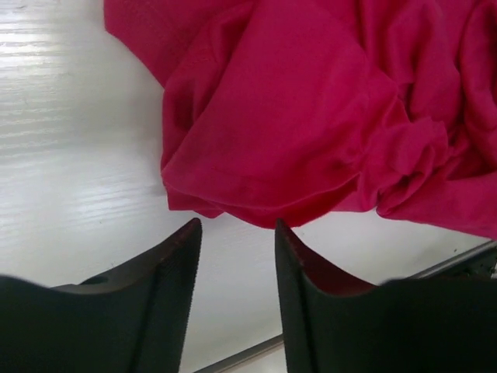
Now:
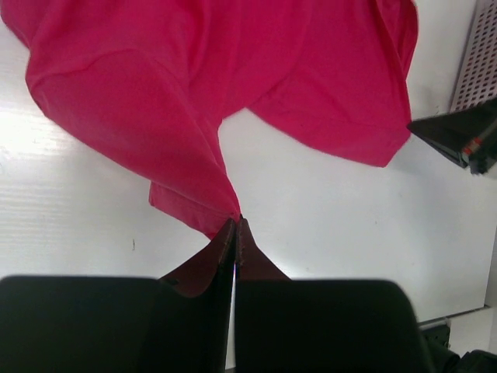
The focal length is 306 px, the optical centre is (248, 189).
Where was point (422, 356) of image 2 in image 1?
on the gripper
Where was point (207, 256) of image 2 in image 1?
on the gripper
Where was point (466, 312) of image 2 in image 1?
out of view
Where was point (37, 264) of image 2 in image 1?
out of view
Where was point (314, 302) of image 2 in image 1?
on the gripper
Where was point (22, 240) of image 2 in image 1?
out of view
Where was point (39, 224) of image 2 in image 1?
out of view
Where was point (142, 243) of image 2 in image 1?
out of view
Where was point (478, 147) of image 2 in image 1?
out of view
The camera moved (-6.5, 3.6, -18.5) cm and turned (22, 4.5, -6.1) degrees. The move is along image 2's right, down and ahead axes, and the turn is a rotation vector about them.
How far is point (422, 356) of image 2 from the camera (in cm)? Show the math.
Same point in image 1: it moves with the camera, so can't triangulate
Estimated depth ≈ 3.0 cm
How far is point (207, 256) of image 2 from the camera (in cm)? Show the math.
Same point in image 1: it moves with the camera, so can't triangulate
Estimated depth ≈ 9.7 cm
